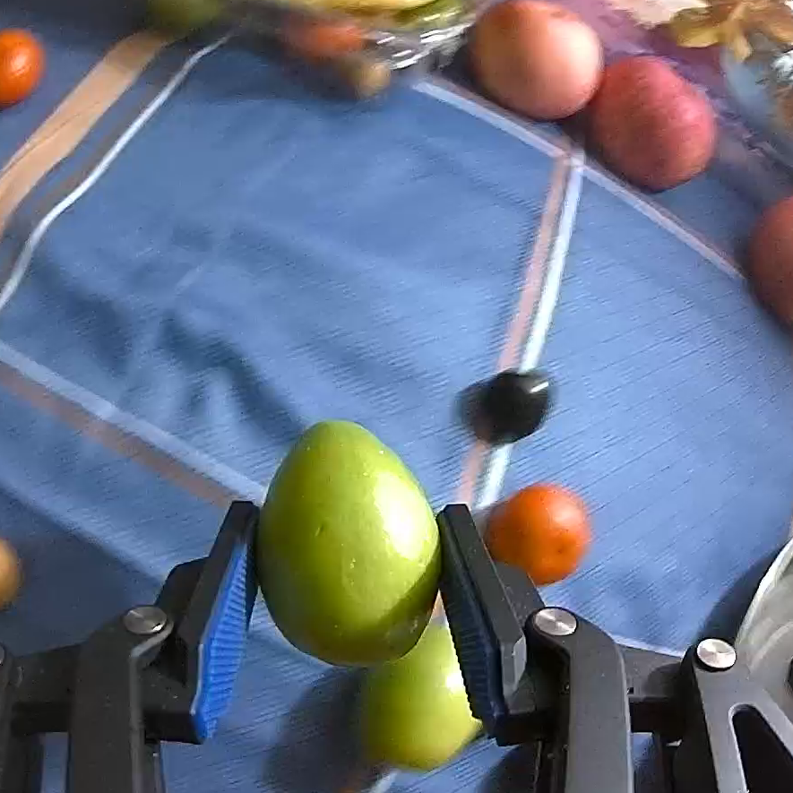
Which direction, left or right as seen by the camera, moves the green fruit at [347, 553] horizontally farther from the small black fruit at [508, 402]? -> Left.
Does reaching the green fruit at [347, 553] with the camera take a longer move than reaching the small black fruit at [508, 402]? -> No.
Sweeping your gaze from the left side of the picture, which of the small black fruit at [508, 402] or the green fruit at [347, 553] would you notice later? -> The small black fruit.
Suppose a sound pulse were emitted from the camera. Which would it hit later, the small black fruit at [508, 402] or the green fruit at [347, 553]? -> The small black fruit.
